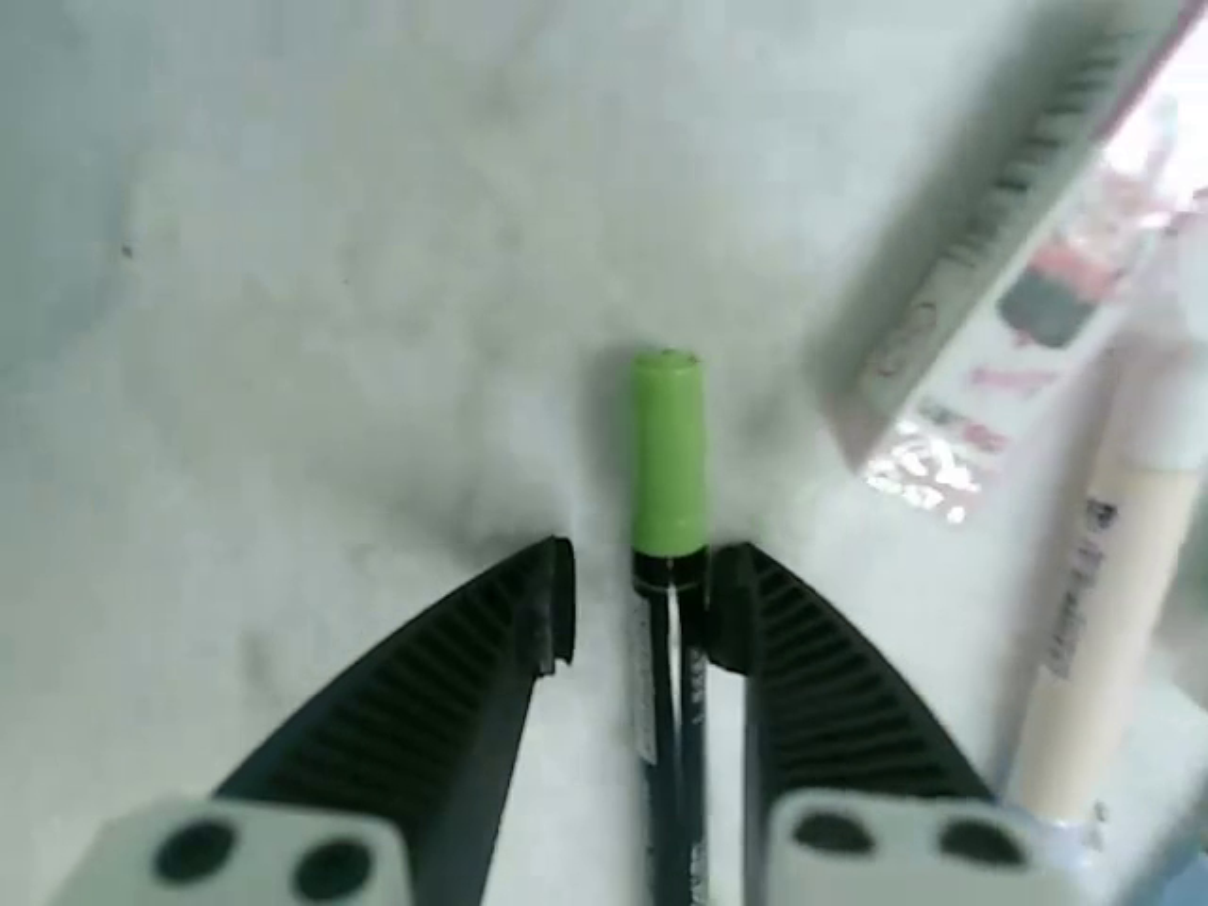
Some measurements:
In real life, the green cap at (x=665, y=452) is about 3 cm long.
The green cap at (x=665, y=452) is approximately 1 cm in width.
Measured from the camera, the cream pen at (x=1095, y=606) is 13 cm away.
